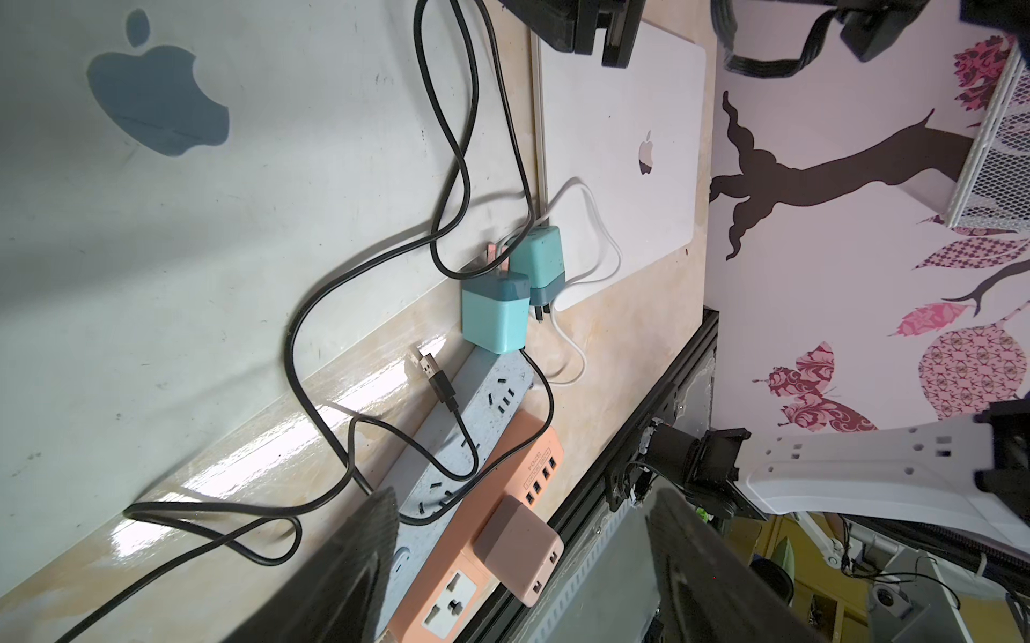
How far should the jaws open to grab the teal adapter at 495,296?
4.4 centimeters.
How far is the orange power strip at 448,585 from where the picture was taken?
24.0 centimeters.
